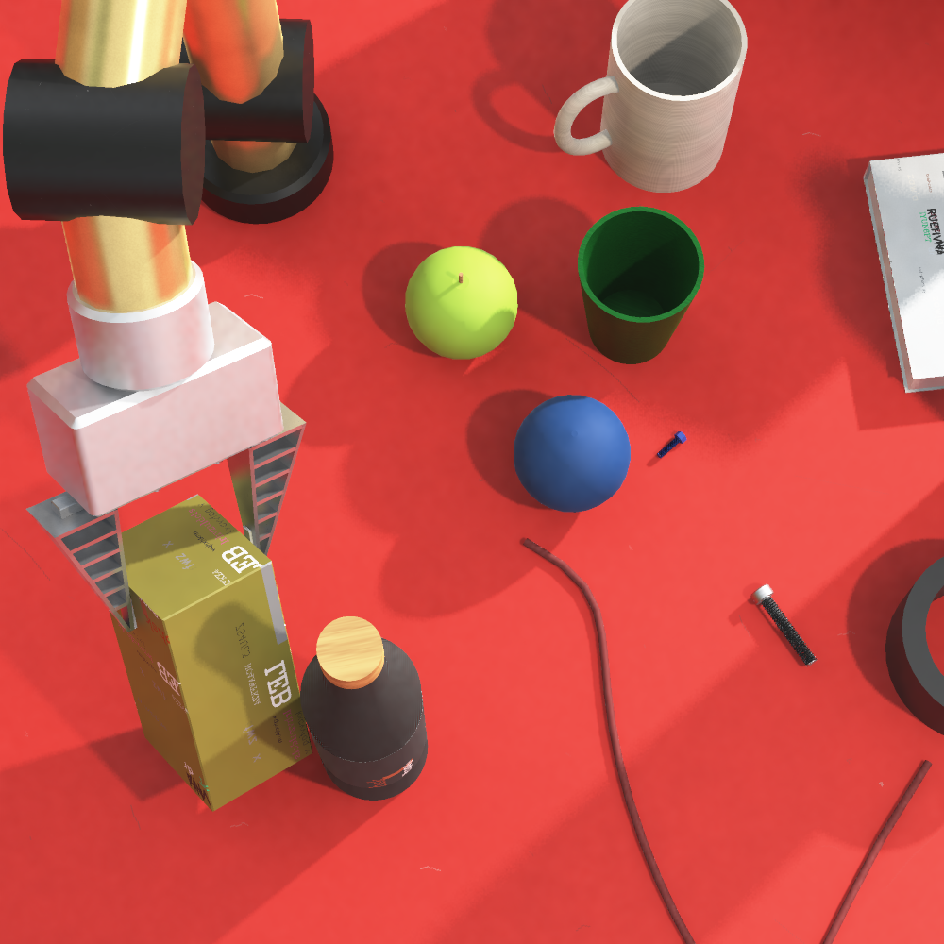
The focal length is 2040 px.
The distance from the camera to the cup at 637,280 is 121.3 cm.
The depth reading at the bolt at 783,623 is 115.1 cm.
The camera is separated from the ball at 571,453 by 112.5 cm.
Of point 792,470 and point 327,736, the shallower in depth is point 327,736.
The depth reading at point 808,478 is 118.9 cm.
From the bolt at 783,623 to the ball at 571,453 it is 15.6 cm.
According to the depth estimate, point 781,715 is 114.4 cm from the camera.
